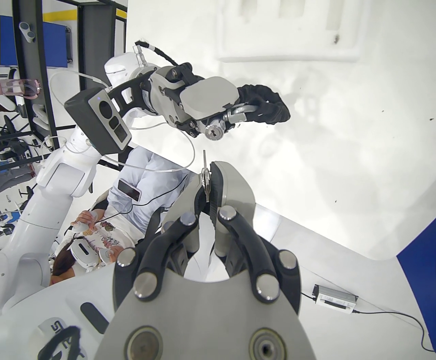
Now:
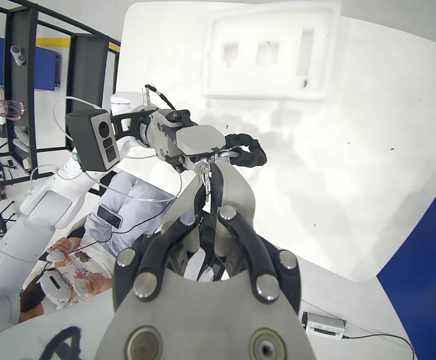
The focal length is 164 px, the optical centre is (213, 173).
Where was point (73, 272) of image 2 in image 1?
[99, 240]
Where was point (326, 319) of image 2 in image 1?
[338, 293]
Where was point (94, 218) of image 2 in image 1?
[115, 192]
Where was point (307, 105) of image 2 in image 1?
[337, 66]
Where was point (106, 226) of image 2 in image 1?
[126, 198]
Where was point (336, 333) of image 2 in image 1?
[346, 307]
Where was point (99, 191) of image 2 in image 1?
[118, 166]
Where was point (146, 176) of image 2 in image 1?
[160, 150]
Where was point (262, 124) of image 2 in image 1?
[284, 87]
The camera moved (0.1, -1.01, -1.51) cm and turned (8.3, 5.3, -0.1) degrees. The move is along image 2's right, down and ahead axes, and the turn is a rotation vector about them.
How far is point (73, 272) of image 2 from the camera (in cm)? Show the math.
Match in image 1: (99, 240)
Lens distortion: too large to triangulate
Depth by eye ≈ 67.6 cm
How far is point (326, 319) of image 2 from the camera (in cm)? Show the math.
Match in image 1: (338, 293)
Lens distortion: too large to triangulate
Depth by eye ≈ 104.0 cm
